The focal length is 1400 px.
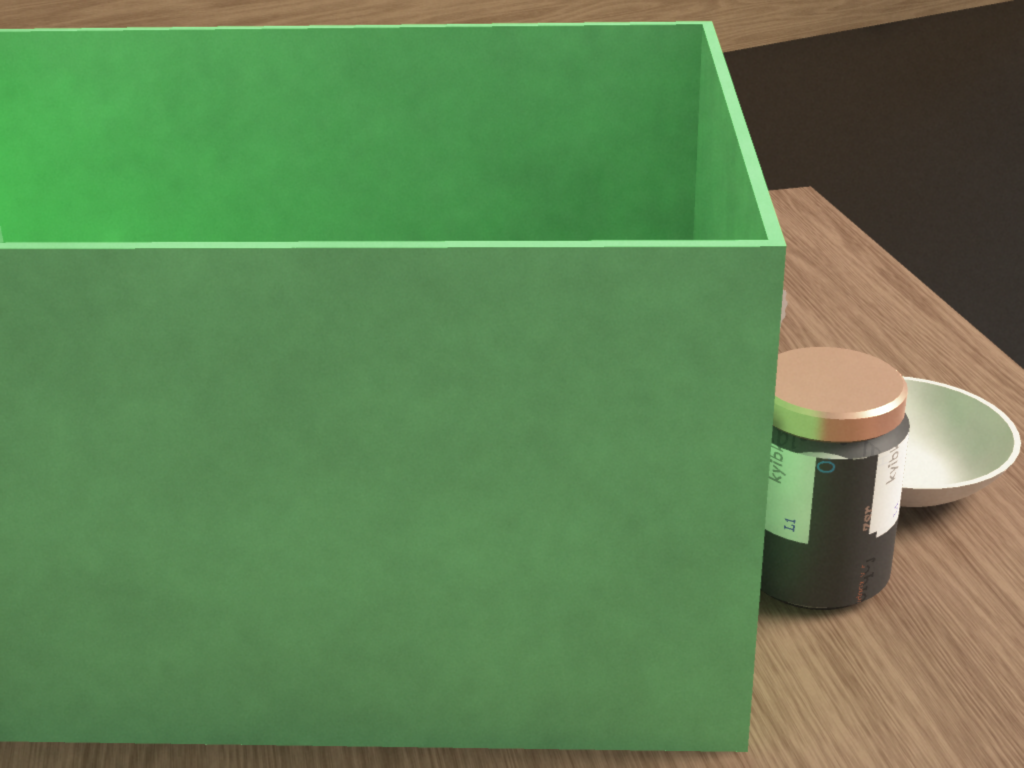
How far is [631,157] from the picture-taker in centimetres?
75.7

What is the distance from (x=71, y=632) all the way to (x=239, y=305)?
164 mm

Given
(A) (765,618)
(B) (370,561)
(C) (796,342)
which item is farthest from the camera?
(C) (796,342)

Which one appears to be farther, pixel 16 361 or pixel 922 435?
pixel 922 435

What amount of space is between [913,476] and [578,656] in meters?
0.272

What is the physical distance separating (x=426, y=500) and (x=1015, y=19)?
5.035 meters

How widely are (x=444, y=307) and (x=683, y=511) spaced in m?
0.118

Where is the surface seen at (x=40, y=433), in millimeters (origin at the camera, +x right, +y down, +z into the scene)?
(-171, 18, 509)

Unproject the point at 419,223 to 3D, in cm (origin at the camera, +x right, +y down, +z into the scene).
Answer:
(-5.1, -8.9, 78.1)

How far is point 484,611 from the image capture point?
539mm

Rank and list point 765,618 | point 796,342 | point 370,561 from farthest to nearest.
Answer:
point 796,342 > point 765,618 > point 370,561

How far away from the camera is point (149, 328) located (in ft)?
1.598

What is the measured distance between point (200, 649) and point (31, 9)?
340.5 cm

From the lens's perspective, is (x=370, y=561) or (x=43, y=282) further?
(x=370, y=561)

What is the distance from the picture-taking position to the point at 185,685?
0.563m

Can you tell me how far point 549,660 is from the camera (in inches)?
21.60

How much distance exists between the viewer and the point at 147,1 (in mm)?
3726

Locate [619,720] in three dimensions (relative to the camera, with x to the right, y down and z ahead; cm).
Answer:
(4.3, 13.5, 56.2)

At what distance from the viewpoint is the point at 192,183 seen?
2.544 feet

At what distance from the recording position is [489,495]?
514 mm

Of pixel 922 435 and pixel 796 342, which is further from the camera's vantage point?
pixel 796 342

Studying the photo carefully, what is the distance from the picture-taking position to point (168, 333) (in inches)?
19.20

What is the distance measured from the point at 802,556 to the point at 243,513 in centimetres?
25.5
